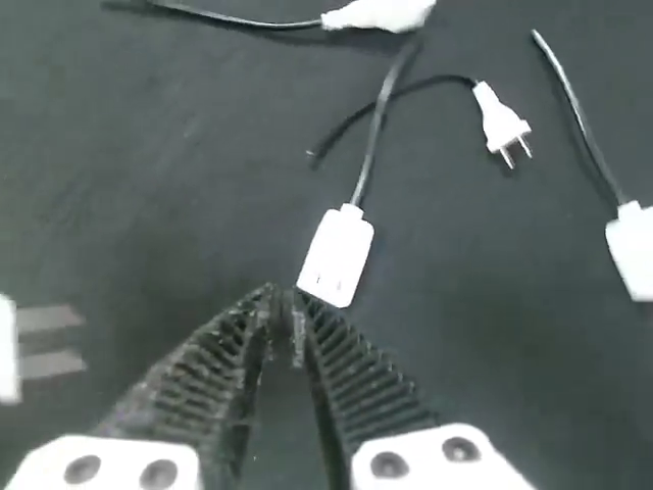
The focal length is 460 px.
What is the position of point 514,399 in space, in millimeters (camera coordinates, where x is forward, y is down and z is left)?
(277, 96, -115)

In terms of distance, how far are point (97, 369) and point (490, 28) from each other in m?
0.310

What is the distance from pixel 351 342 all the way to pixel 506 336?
20.8 cm

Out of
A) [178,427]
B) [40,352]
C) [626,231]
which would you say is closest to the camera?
[178,427]

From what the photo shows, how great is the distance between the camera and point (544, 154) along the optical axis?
29.3 centimetres

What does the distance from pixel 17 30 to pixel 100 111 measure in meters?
0.066

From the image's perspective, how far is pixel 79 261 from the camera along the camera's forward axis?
0.840 ft

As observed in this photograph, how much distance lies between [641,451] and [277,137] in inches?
11.61

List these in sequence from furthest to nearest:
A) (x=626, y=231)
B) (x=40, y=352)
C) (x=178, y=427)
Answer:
(x=626, y=231), (x=40, y=352), (x=178, y=427)

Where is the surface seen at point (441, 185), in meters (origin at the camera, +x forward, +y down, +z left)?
(0.284, -0.032, -0.074)

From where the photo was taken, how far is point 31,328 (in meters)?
0.250

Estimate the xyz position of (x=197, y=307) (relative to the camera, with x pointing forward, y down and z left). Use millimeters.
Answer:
(261, 39, 69)

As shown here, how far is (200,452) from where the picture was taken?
72mm

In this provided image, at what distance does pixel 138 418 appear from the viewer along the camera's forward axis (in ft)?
0.261

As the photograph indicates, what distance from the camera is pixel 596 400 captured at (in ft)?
0.929

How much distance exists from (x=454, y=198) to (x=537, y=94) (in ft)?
0.289

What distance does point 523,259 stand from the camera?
0.285 metres

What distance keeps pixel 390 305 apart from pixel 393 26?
0.168 m

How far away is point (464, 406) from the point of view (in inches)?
10.77

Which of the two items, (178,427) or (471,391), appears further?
(471,391)

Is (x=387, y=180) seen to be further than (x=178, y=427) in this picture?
Yes

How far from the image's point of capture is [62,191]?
25.8 cm

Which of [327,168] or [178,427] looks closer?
[178,427]
